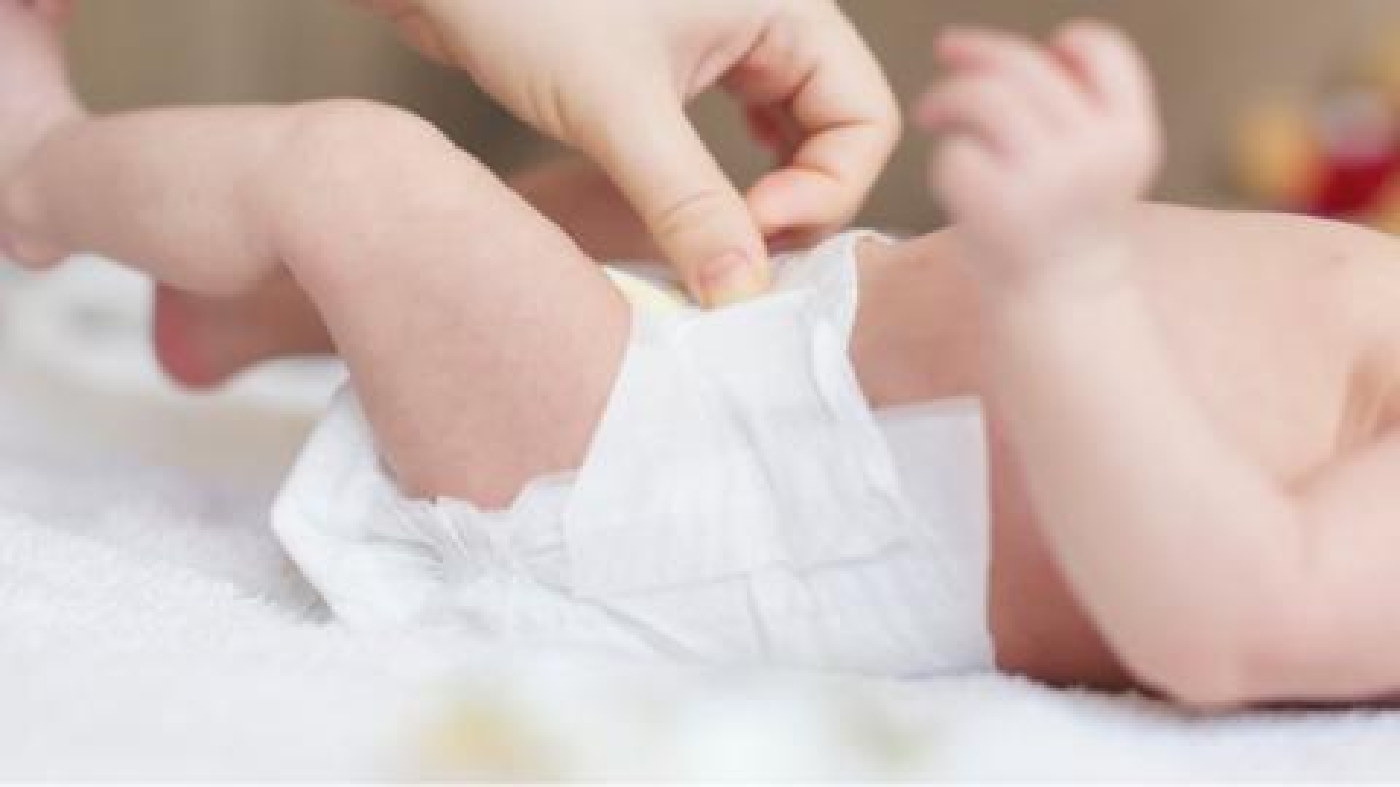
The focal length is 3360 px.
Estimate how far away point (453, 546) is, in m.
0.906
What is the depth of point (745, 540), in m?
0.874
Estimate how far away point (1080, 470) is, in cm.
77.2
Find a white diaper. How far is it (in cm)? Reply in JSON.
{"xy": [689, 508], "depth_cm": 87.6}
